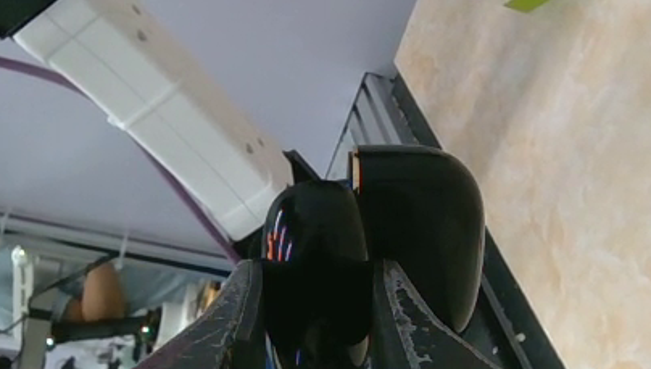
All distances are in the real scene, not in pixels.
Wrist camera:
Operator: Tell me how far it is between the point at (498, 108) and the point at (150, 107). Round it.
Robot: 24 cm.
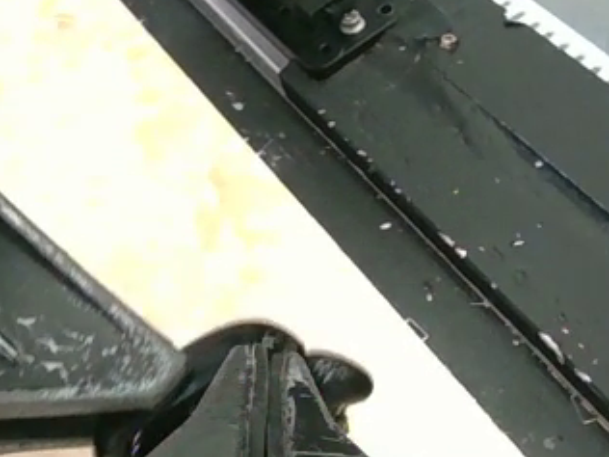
Operator: Tell me how far it is between the point at (409, 417) and the point at (293, 257). Round it.
Robot: 10 cm.
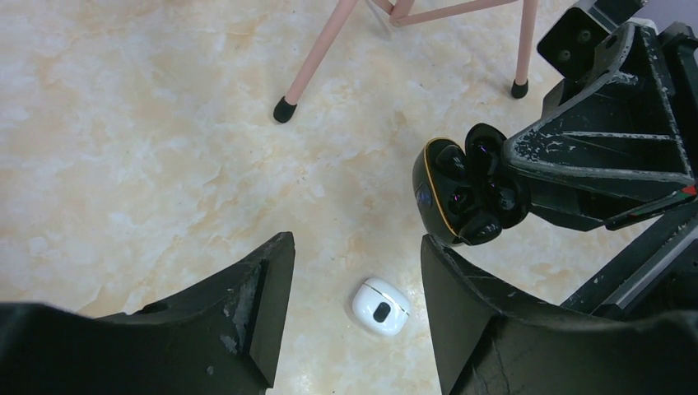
Operator: Tell me how far it is between the point at (546, 19) and the point at (36, 16). Round it.
Robot: 64 cm.
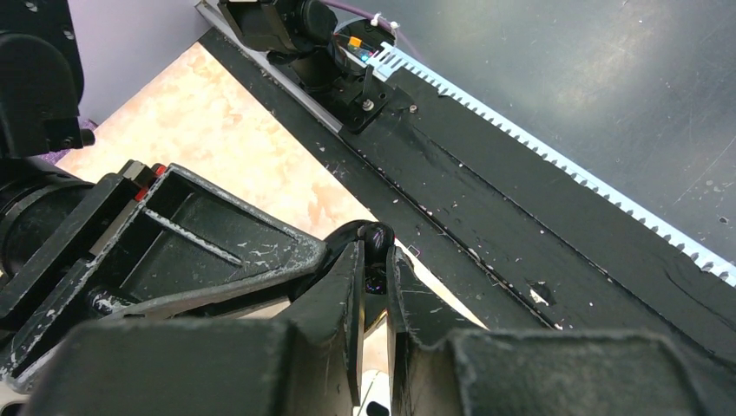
Operator: Tell me how far it is between the point at (538, 107) and the point at (20, 204). Round it.
Robot: 41 cm.
